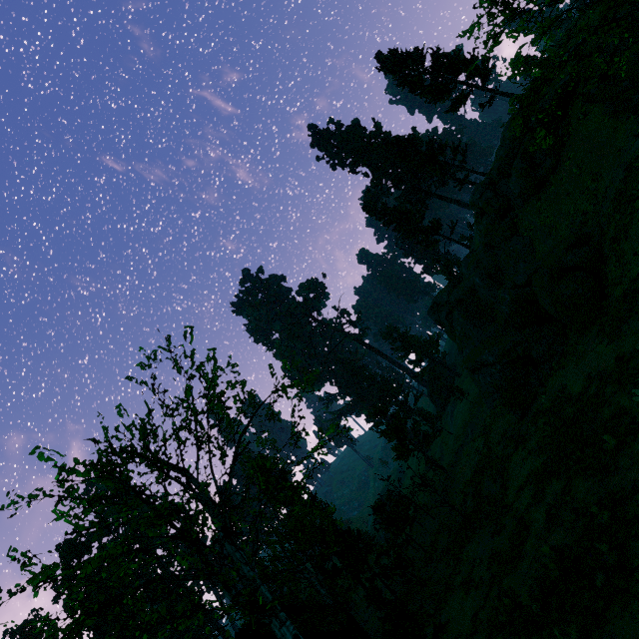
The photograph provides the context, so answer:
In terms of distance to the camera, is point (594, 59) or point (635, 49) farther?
point (635, 49)

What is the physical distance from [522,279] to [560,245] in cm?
332

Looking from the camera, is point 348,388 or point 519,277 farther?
point 348,388

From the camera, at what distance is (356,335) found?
67312 mm

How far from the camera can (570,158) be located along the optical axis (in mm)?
22344

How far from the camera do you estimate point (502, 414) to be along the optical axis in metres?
27.0

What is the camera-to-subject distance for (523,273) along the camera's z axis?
22609 millimetres

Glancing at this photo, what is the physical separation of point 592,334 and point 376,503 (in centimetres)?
2556

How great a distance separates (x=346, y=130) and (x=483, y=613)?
236 ft

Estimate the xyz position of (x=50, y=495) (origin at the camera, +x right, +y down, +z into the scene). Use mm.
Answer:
(-9382, 6145, 11141)

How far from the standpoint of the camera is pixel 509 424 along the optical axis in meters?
24.1

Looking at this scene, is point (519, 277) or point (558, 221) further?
point (558, 221)

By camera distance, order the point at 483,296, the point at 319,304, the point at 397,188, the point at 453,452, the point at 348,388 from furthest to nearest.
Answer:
the point at 319,304 → the point at 348,388 → the point at 397,188 → the point at 453,452 → the point at 483,296

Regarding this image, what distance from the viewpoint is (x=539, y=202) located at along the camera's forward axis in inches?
1008

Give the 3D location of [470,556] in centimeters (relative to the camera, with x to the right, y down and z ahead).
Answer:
(890, 1395, 1880)

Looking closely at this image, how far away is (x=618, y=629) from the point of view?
19.8ft

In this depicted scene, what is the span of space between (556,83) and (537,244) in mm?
11420

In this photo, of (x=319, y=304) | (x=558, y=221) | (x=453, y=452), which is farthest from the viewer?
(x=319, y=304)

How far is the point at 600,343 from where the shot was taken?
15891mm

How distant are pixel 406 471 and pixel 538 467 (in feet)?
204

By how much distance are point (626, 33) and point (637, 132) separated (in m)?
14.1

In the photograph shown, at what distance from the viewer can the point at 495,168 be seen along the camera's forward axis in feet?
92.5

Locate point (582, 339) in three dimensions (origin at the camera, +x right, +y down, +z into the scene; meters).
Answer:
(15.07, 1.17, 18.30)
